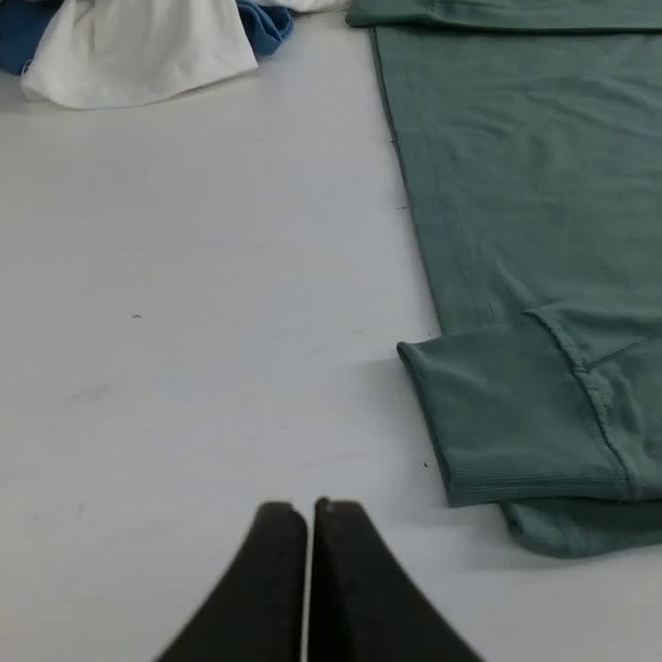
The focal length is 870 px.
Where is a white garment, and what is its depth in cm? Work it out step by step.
Location: (135, 43)
Edges: (37, 49), (251, 49)
Apparent size = 251 - 37 = 214 px
Physical size ~ 13.0 cm
Distance from the camera = focal length * physical size / apparent size = 870 * 13.0 / 214 = 52.9 cm
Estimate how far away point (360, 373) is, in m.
0.334
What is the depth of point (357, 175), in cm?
45.1
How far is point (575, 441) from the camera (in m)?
0.296
